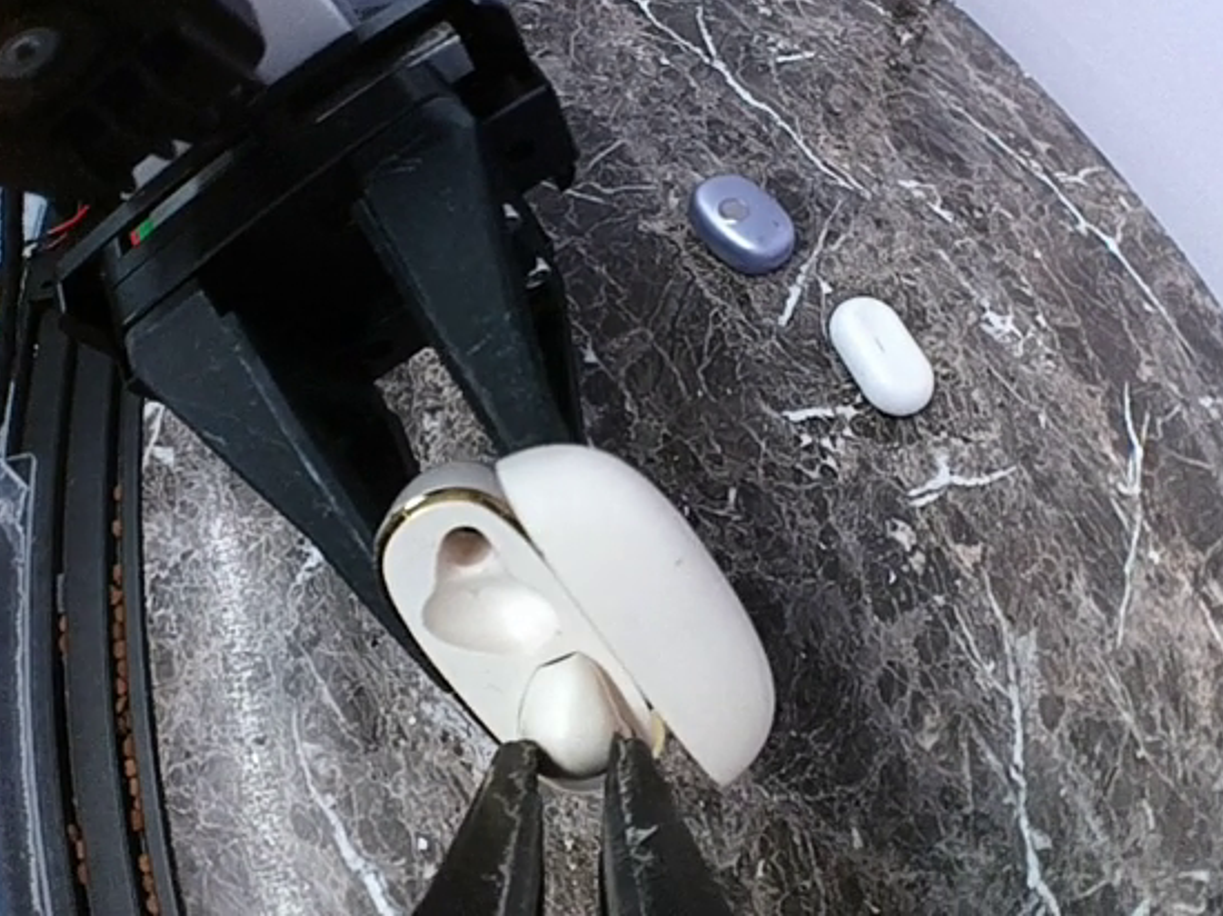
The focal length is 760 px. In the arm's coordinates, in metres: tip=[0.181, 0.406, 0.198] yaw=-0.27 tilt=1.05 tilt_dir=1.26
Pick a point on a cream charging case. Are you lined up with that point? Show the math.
Cream charging case: at (581, 543)
Going straight down, the gripper lands at: (570, 771)
Offset right in the picture ≈ -0.001 m
Offset up in the picture ≈ 0.022 m
Picture right, in the arm's axes = (cos(yaw), sin(yaw)) = (cos(-0.27), sin(-0.27)) = (0.964, -0.267)
Picture up, in the arm's axes = (-sin(yaw), cos(yaw)) = (0.267, 0.964)
Move = offset right × picture right + offset up × picture up = -0.001 × (0.964, -0.267) + 0.022 × (0.267, 0.964) = (0.005, 0.021) m
New position = tip + move = (0.181, 0.406) + (0.005, 0.021) = (0.186, 0.427) m
Distance to move = √(0.005² + 0.021²) = 0.022 m
Lined up (within 0.02 m)? 0.022 ≥ 0.02, so no
